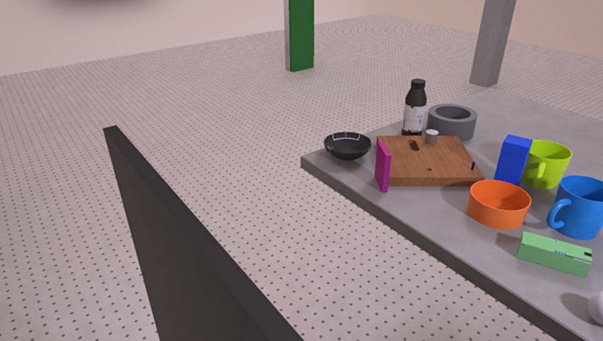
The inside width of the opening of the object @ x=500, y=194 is 0.088 m.
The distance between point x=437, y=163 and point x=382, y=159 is 0.138 m.
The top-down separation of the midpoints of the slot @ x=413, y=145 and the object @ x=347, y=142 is 0.136 m.
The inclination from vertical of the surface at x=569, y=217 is 4 deg.
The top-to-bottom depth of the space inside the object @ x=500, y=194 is 0.035 m.
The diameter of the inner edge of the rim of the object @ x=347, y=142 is 0.094 m.
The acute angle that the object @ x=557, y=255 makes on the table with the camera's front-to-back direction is 61 deg.
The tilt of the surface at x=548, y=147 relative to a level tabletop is 87 deg.
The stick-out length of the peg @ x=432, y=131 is 0.023 m.
